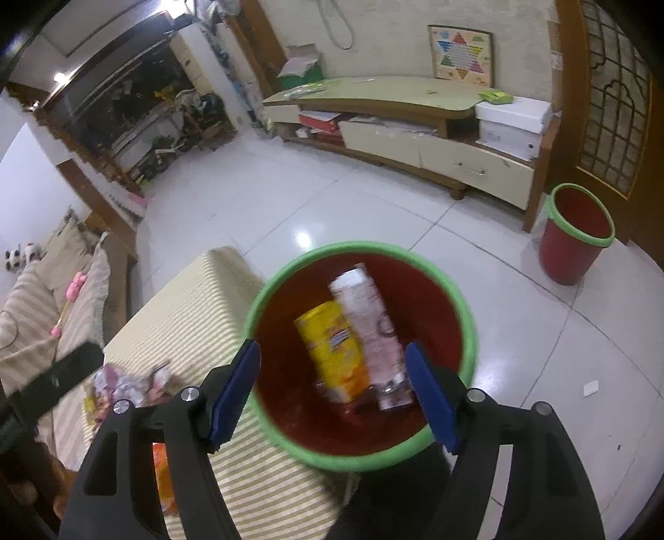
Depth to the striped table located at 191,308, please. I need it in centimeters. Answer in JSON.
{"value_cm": 37.4}
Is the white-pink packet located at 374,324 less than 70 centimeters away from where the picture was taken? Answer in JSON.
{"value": true}
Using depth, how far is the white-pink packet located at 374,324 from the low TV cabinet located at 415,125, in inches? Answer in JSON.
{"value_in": 35.5}
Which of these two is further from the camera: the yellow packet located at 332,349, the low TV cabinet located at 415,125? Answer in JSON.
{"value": "low TV cabinet"}
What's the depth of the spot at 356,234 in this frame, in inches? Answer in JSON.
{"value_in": 38.2}
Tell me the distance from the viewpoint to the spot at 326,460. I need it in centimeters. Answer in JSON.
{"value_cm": 17.0}
